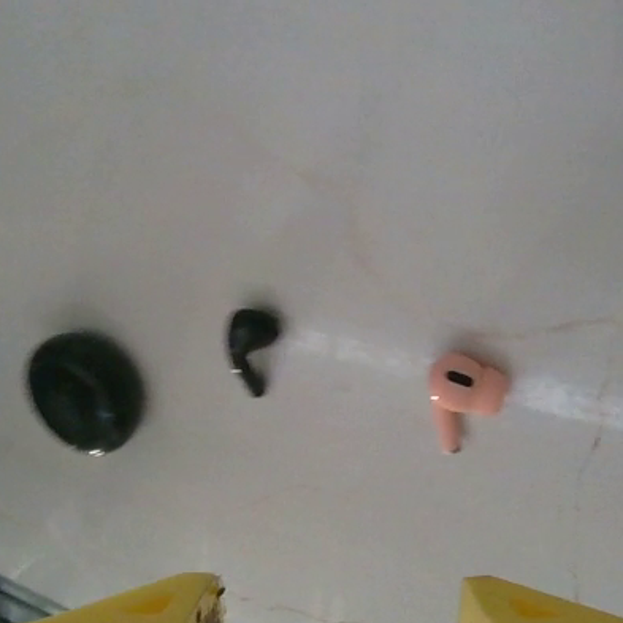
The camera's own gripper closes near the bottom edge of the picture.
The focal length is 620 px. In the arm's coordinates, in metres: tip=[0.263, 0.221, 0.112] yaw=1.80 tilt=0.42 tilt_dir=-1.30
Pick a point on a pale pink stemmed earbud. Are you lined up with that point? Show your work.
Pale pink stemmed earbud: at (463, 389)
Going straight down, the gripper lands at: (476, 367)
Offset right in the picture: about -0.002 m
Offset up in the picture: about -0.006 m
Picture right, in the arm's axes = (cos(yaw), sin(yaw)) = (cos(1.80), sin(1.80)) = (-0.227, 0.974)
Picture up, in the arm's axes = (-sin(yaw), cos(yaw)) = (-0.974, -0.227)
Move = offset right * picture right + offset up * picture up = -0.002 * (-0.227, 0.974) + (-0.006) * (-0.974, -0.227) = (0.006, -0.001) m
Goal = tip + move = (0.263, 0.221) + (0.006, -0.001) = (0.269, 0.220) m
Length of the move = sqrt(0.006^2 + (-0.001)^2) = 0.006 m
Lined up (within 0.02 m)? 0.006 < 0.02, so yes
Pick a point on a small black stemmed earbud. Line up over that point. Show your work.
Small black stemmed earbud: at (251, 344)
Going straight down, the gripper lands at: (476, 367)
Offset right in the picture: about -0.070 m
Offset up in the picture: about -0.006 m (measured in the arm's xy plane; from this camera angle, the point appears above the landing spot)
Picture right, in the arm's axes = (cos(yaw), sin(yaw)) = (cos(1.80), sin(1.80)) = (-0.227, 0.974)
Picture up, in the arm's axes = (-sin(yaw), cos(yaw)) = (-0.974, -0.227)
Move = offset right * picture right + offset up * picture up = -0.070 * (-0.227, 0.974) + (-0.006) * (-0.974, -0.227) = (0.022, -0.067) m
Goal = tip + move = (0.263, 0.221) + (0.022, -0.067) = (0.285, 0.154) m
Length of the move = sqrt(0.022^2 + (-0.067)^2) = 0.071 m
Lined up before moving (within 0.02 m)? 0.071 >= 0.02, so no
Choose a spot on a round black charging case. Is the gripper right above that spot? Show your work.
Round black charging case: at (84, 392)
Going straight down, the gripper lands at: (476, 367)
Offset right in the picture: about -0.139 m
Offset up in the picture: about -0.035 m
Picture right, in the arm's axes = (cos(yaw), sin(yaw)) = (cos(1.80), sin(1.80)) = (-0.227, 0.974)
Picture up, in the arm's axes = (-sin(yaw), cos(yaw)) = (-0.974, -0.227)
Move = offset right * picture right + offset up * picture up = -0.139 * (-0.227, 0.974) + (-0.035) * (-0.974, -0.227) = (0.066, -0.127) m
Goal = tip + move = (0.263, 0.221) + (0.066, -0.127) = (0.329, 0.094) m
Length of the move = sqrt(0.066^2 + (-0.127)^2) = 0.143 m
Lined up (within 0.02 m)? 0.143 >= 0.02, so no
